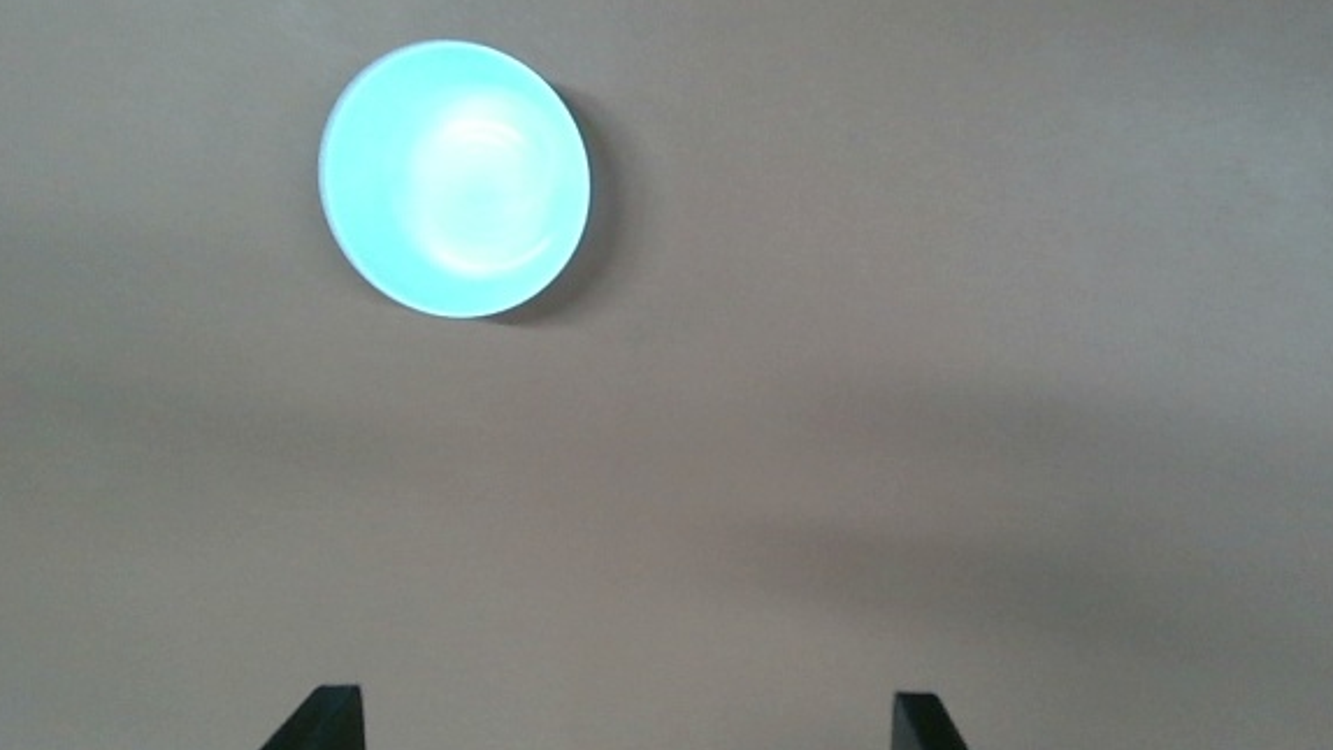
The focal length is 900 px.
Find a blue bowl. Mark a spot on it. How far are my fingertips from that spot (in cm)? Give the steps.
Where the fingertips would meet: at (636, 711), depth ≈ 16.4 cm
Blue bowl: at (454, 177), depth ≈ 43.6 cm
Forward = object depth - fingertip depth = 43.6 - 16.4 = 27.2 cm
Right of the fingertips ≈ -10.7 cm
Down from the fingertips ≈ -16.0 cm
Distance = √(forward² + right² + down²) = √(27.2² + (-10.7)² + (-16.0)²) = 33.3 cm
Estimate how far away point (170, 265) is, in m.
0.454
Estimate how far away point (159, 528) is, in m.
0.486
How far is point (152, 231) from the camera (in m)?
0.451
